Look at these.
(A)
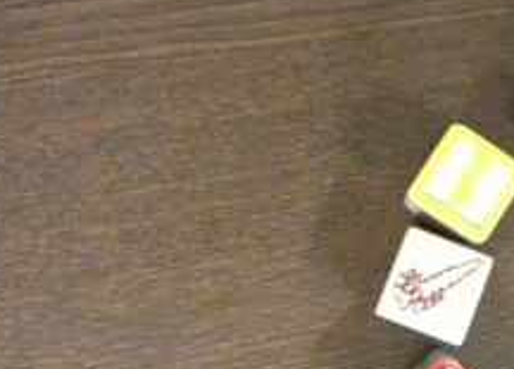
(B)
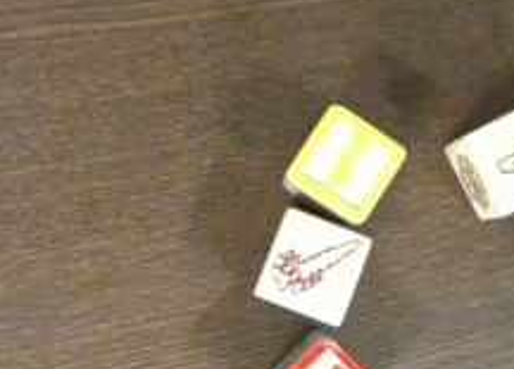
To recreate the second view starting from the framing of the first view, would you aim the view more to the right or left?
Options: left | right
right
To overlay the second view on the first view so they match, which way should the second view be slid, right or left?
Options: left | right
right
